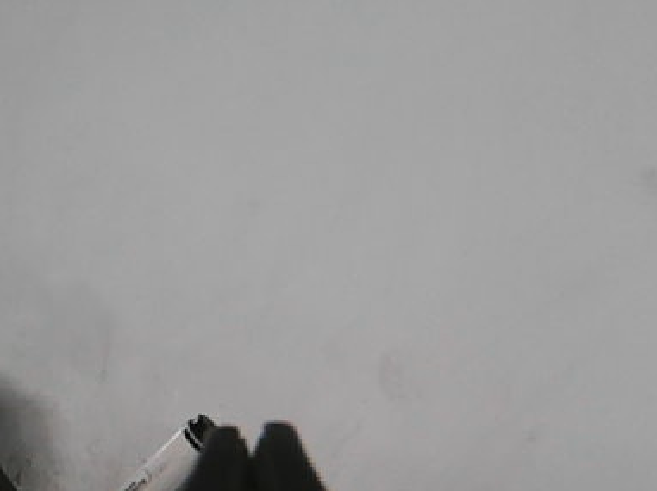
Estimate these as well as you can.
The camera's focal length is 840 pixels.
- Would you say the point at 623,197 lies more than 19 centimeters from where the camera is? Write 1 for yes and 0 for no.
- 1
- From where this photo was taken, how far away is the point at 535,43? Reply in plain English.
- Approximately 35.6 centimeters.
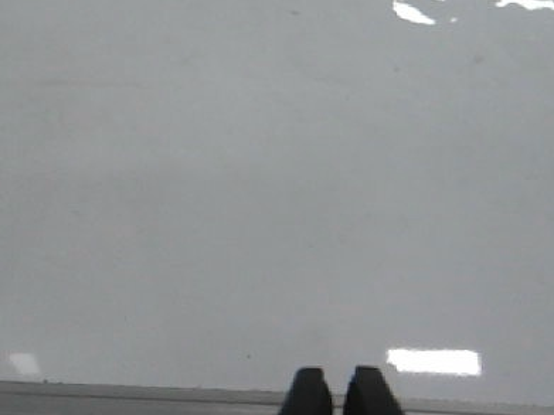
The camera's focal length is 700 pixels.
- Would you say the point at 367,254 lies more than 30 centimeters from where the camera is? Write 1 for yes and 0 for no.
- 0
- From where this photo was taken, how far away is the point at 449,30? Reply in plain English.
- Approximately 18.4 centimeters.
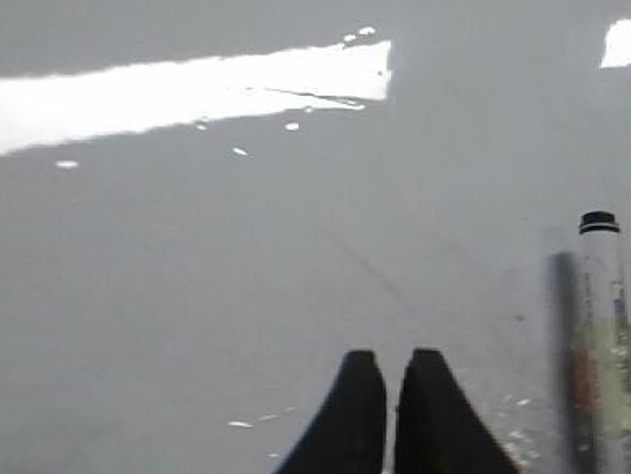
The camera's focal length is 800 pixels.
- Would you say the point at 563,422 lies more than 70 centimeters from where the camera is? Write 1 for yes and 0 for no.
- 0
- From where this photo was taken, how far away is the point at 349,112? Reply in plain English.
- Approximately 30.2 centimeters.
